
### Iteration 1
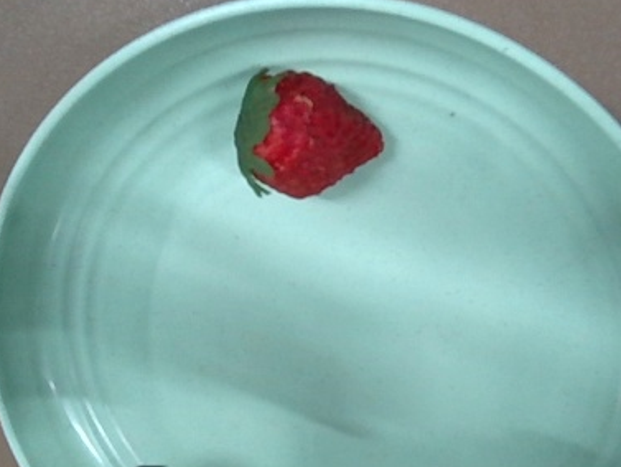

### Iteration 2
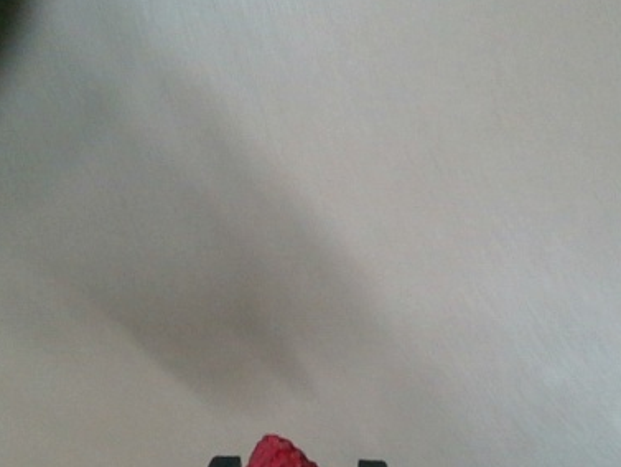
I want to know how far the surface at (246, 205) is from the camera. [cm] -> Maybe 21 centimetres.
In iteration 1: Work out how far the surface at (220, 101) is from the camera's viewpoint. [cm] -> 17 centimetres.
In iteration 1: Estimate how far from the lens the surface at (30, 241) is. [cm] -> Roughly 18 centimetres from the viewpoint.
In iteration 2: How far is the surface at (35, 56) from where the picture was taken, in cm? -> About 21 centimetres from the camera.
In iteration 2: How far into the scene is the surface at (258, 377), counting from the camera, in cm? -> 21 centimetres.
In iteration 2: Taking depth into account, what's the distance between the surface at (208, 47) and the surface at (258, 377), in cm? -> It comes to 11 centimetres.
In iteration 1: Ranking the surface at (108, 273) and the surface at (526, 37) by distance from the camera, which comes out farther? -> That's the surface at (108, 273).
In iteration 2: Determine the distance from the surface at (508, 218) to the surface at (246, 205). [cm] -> About 8 centimetres, straight-line.
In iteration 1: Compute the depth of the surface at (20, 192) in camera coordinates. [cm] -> 17 centimetres from the camera.
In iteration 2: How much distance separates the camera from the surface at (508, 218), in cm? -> About 20 centimetres.
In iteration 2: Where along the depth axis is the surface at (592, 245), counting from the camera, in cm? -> 20 centimetres.
